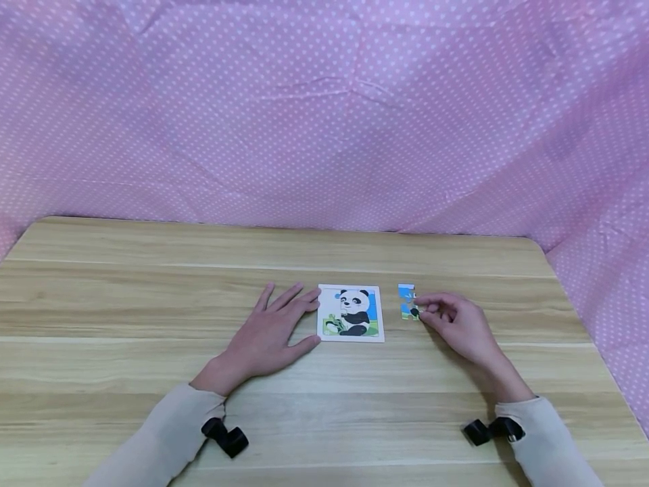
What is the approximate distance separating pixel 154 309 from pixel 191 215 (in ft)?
0.667

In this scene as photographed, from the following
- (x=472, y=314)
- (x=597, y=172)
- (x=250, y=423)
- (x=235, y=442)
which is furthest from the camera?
(x=597, y=172)

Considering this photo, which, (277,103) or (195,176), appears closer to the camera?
(277,103)

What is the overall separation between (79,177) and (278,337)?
447mm

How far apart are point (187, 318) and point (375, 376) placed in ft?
1.013

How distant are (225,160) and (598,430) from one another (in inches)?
28.06

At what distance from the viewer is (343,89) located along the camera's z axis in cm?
37.9

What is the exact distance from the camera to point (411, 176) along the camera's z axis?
510 mm

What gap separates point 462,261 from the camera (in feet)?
1.993

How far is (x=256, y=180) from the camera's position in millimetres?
513

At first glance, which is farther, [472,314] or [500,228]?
[500,228]

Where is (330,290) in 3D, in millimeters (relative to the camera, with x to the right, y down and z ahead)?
(11, 91, 548)

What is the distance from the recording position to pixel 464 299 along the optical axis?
1.603ft

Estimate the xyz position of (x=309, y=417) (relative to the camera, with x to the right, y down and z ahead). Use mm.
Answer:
(-21, 264, 429)

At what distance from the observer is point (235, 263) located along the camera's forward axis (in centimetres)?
56.5

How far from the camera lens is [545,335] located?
532 mm

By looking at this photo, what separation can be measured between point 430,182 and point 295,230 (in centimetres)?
27.9

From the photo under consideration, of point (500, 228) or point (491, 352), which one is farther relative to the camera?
point (500, 228)

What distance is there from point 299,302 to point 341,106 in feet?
1.059

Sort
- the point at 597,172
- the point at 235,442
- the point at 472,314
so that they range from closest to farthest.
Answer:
the point at 235,442, the point at 472,314, the point at 597,172

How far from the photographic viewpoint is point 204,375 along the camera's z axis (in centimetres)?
40.3

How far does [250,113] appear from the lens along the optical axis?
43.4cm

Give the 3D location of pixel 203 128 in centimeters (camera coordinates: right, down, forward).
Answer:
(-17.5, -18.4, 45.8)
